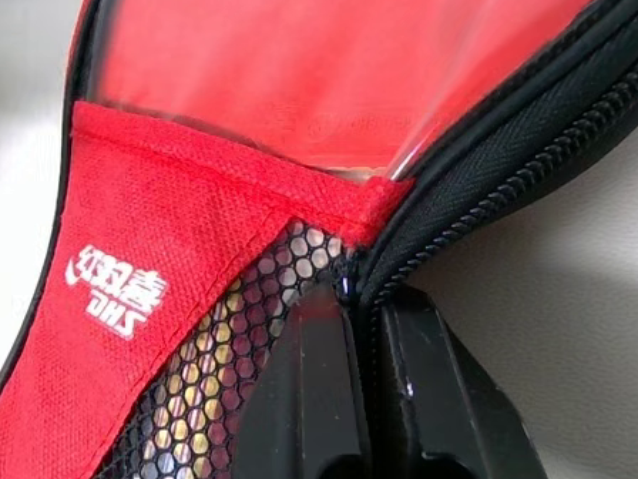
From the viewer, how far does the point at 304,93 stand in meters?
0.113

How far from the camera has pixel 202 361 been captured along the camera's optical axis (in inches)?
4.04

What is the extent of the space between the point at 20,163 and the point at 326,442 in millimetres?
208

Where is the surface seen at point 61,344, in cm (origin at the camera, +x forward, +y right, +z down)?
(12.8, -6.0, 2.5)

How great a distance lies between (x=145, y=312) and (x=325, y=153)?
0.048 metres

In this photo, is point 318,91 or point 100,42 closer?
point 318,91

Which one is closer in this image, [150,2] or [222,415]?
[222,415]

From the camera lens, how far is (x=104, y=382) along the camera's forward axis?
0.116 meters

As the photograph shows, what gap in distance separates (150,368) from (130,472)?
0.79 inches

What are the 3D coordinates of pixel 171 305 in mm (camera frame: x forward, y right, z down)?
(109, -29, 13)

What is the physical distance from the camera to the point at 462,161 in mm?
77

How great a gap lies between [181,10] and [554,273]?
10.4 cm

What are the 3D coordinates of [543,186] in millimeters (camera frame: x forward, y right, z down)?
(77, 30, -7)

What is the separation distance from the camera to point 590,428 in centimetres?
9.4

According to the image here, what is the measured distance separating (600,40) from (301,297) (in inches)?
2.12

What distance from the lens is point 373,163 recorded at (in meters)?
0.099

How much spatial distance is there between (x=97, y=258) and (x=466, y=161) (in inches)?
3.42

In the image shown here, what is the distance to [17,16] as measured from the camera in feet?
0.813

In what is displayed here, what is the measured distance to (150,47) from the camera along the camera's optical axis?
14.1 cm

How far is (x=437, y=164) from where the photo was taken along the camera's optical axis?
0.079 metres
